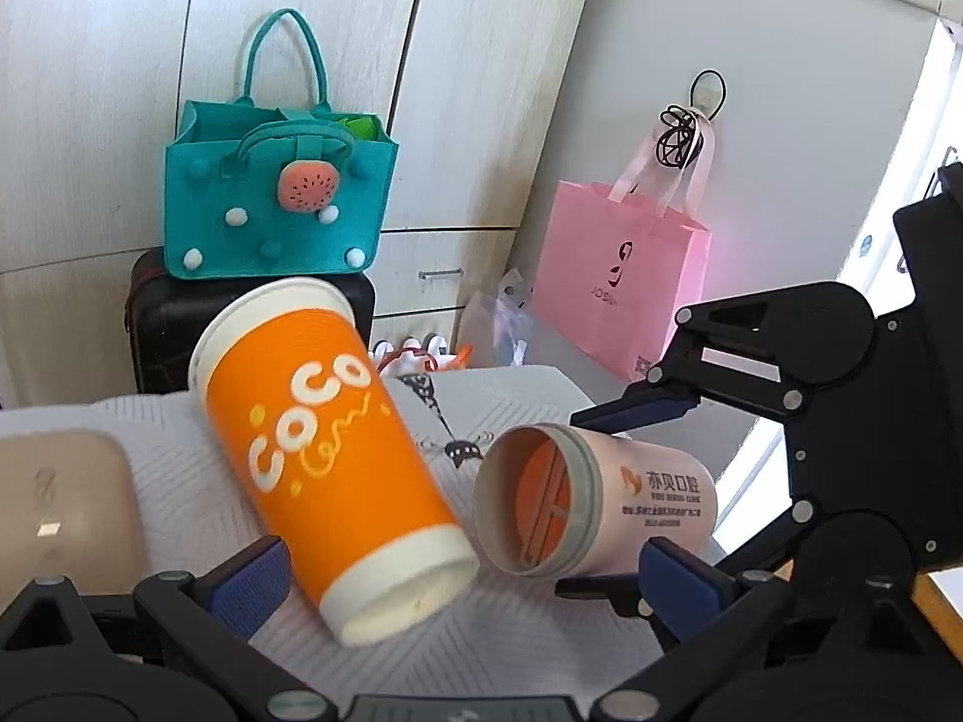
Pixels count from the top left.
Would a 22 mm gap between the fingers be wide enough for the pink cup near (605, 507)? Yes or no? no
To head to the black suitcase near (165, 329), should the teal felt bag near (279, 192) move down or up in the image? down
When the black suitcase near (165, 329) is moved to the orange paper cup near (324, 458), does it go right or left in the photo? right
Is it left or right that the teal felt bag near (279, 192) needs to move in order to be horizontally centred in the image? right
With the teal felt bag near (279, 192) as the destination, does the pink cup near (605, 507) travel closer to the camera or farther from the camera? farther
